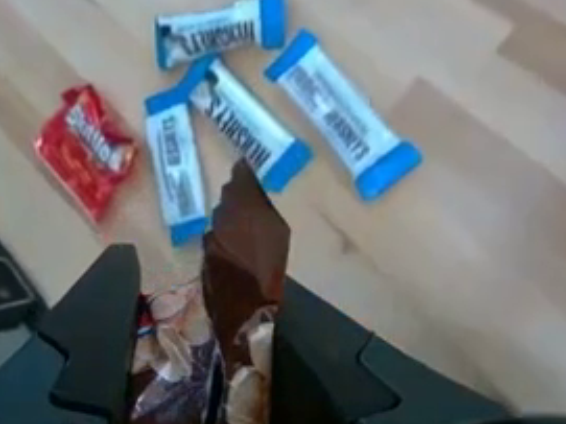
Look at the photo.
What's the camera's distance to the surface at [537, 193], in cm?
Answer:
34.7 centimeters
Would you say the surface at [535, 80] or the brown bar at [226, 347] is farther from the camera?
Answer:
The surface at [535, 80]
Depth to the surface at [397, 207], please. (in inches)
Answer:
14.6 inches
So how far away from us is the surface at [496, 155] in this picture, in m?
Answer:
0.353 meters
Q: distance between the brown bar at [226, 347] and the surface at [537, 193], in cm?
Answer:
29.0 centimeters
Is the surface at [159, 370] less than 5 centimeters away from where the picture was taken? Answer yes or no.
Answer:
No
